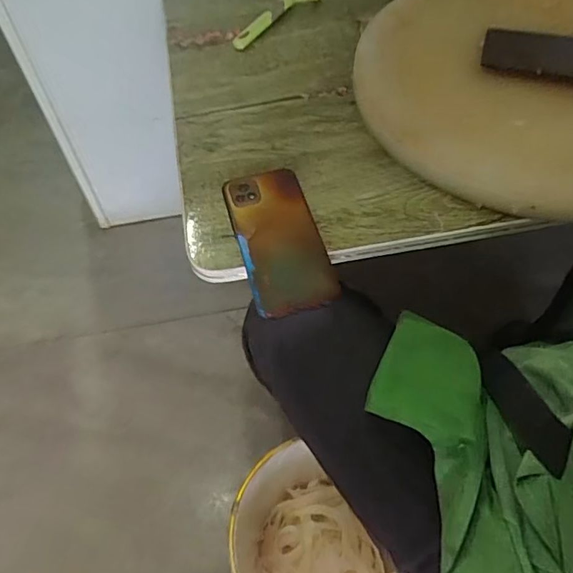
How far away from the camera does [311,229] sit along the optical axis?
0.490 m

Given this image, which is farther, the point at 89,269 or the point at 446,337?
the point at 89,269

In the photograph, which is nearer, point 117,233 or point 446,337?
point 446,337

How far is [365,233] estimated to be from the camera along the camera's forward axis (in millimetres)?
487

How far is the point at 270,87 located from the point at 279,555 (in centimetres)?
61.1

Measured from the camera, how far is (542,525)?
0.361 m

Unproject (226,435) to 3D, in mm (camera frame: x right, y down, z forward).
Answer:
(-110, 271, 892)

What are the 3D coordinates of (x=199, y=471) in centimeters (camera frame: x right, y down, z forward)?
(-15.3, 32.2, 85.1)

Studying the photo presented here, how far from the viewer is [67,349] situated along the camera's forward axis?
982 millimetres

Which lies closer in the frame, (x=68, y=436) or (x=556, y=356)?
(x=556, y=356)

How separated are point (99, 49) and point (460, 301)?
0.846 m

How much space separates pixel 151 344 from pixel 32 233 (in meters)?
0.466

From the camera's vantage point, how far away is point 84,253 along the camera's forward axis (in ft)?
3.730

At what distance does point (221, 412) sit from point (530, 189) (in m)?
0.642

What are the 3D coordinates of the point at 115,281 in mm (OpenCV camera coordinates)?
(-388, -11, 1108)

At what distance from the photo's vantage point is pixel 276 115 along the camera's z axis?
23.20 inches

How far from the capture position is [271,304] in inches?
17.17

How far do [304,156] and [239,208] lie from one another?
0.106 metres

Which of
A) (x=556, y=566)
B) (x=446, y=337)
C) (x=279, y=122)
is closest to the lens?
(x=556, y=566)

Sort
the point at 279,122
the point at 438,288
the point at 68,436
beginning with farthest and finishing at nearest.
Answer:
1. the point at 438,288
2. the point at 68,436
3. the point at 279,122

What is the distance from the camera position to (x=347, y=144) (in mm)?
557

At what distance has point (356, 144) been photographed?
1.815 ft

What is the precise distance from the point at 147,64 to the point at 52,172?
0.457m
